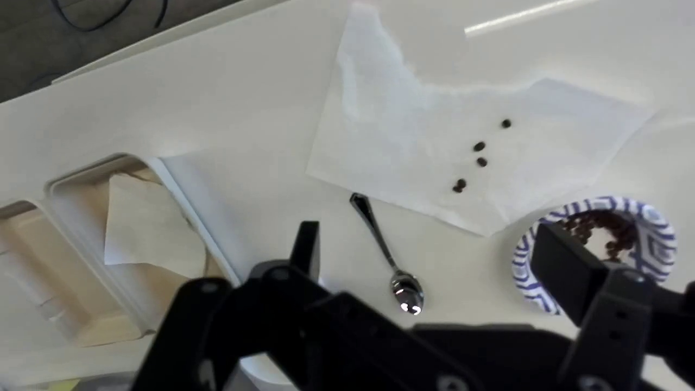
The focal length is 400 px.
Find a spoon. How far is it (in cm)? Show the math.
Position in the image: (406, 288)
Opposite edges: (354, 193), (419, 312)
Size in pixels = √((419 − 354)² + (312 − 193)²) = 136 px
Physical size ≈ 16.3 cm
Depth = focal length × physical size ÷ size in pixels = 400 × 16.3 ÷ 136 = 47.9 cm
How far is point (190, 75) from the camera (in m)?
0.400
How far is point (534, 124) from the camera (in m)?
0.376
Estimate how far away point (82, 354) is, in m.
0.640
